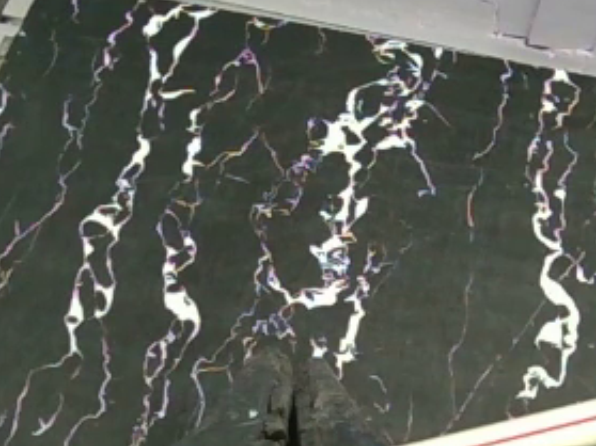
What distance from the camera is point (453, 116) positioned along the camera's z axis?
61.1 centimetres

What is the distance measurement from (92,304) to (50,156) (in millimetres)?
113

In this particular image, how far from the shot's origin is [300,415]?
0.118m

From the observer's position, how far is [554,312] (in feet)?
1.756

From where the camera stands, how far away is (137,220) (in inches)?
22.52

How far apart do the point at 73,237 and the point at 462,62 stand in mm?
284

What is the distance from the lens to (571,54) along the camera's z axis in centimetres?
63.1

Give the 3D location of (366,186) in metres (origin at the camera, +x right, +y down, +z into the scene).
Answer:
(0.043, -0.022, 0.583)

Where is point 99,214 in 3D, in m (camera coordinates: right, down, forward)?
(-0.123, -0.005, 0.575)

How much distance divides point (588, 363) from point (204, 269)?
229mm

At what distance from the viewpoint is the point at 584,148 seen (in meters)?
0.597

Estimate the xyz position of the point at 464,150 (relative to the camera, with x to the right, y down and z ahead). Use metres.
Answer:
(0.107, -0.046, 0.597)

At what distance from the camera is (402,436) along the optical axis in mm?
498

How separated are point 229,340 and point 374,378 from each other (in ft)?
0.282

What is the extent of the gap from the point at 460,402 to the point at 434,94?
217 millimetres

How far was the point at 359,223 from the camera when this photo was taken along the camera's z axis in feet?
1.866

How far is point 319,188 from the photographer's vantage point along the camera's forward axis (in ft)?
1.914

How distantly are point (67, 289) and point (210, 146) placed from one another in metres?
0.131
